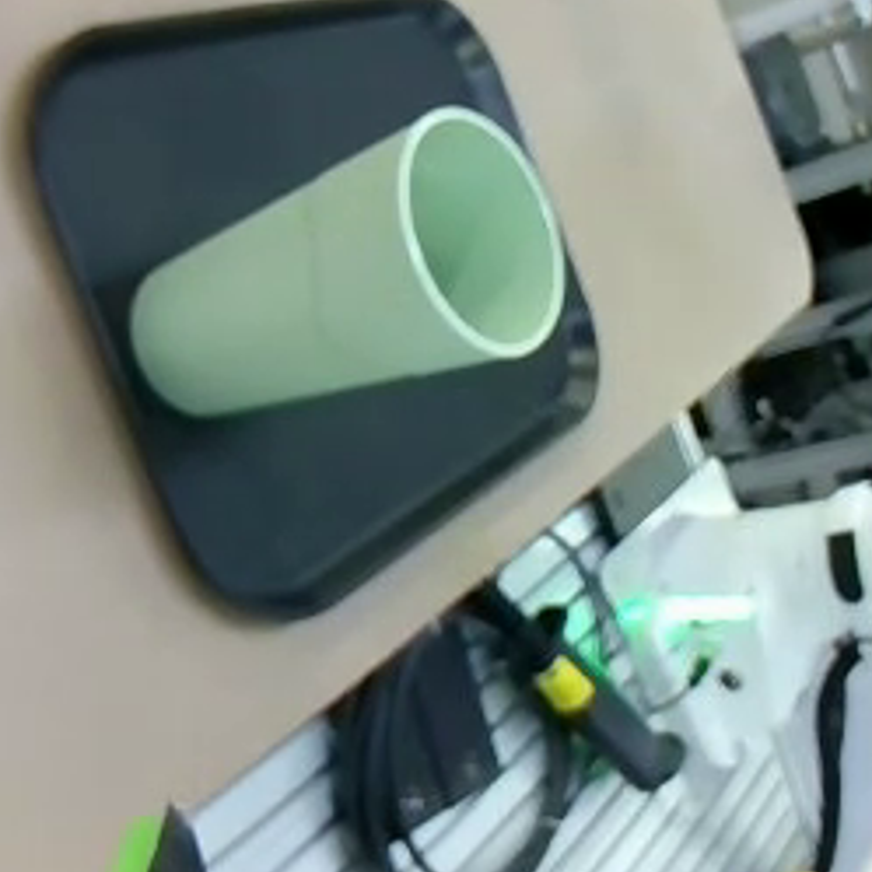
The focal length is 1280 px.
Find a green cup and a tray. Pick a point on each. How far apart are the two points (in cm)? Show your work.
Green cup: pixel (407, 260), depth ≈ 39.4 cm
Tray: pixel (176, 127), depth ≈ 54.7 cm
Difference across the image ≈ 13.1 cm
Depth difference = 54.7 − 39.4 = 15.3 cm
Straight-line distance = √(difference across the image² + depth difference²) = √(13.1² + 15.3²) = 20.1 cm
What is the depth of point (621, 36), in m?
0.91
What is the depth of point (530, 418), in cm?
70.0
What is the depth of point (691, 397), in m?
0.85
